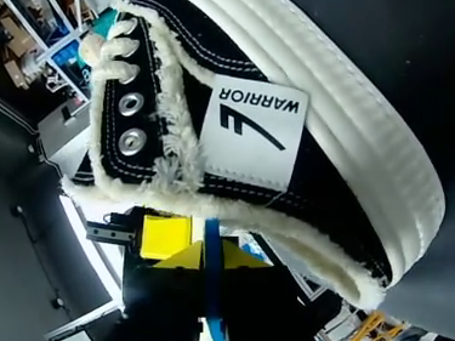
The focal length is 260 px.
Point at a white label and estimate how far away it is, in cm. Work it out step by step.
Position in the image: (254, 119)
Edges: (240, 180), (263, 82)
Size in the image = √((263 - 240)² + (180 - 82)²) = 101 px
Physical size ≈ 3.5 cm
Distance = focal length × physical size / size in the image = 260 × 3.5 / 101 = 9.0 cm
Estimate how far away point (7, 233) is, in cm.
235.4
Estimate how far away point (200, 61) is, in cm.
10.2
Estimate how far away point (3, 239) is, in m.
2.20
